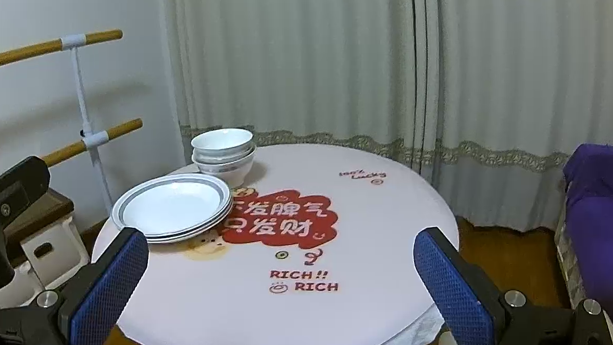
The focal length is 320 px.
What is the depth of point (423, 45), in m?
1.124
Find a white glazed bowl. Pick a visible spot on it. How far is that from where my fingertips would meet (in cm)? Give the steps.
Where the fingertips would meet: pixel (281, 228), depth ≈ 12.9 cm
White glazed bowl: pixel (237, 145), depth ≈ 55.5 cm
Forward = object depth - fingertip depth = 55.5 - 12.9 = 42.6 cm
Right of the fingertips ≈ -7.2 cm
Down from the fingertips ≈ -2.6 cm
Straight-line distance = sqrt(forward^2 + right^2 + down^2) = sqrt(42.6^2 + (-7.2)^2 + (-2.6)^2) = 43.3 cm
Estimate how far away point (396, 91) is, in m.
1.293
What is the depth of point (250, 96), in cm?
165.1
